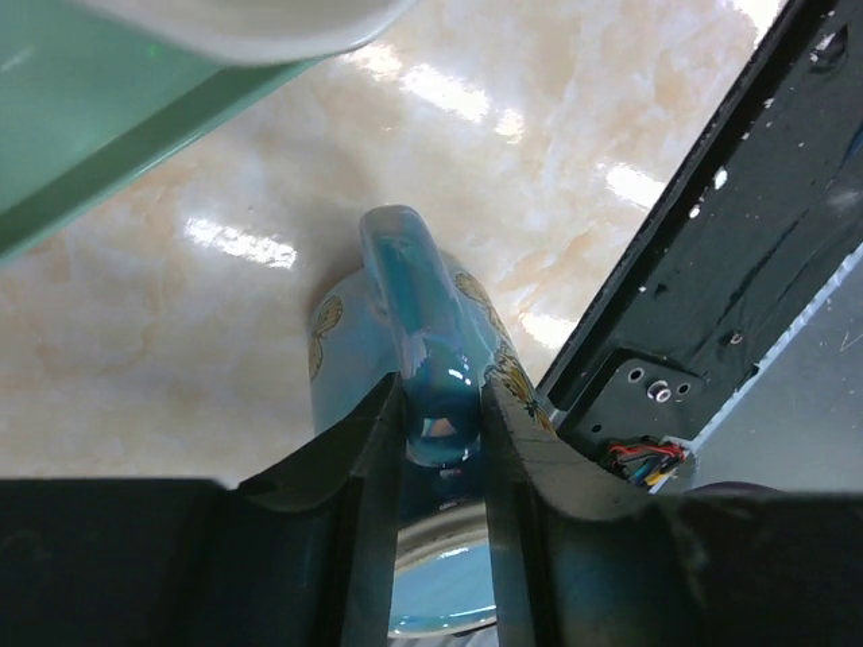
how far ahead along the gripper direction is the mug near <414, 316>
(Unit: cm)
0.7 centimetres

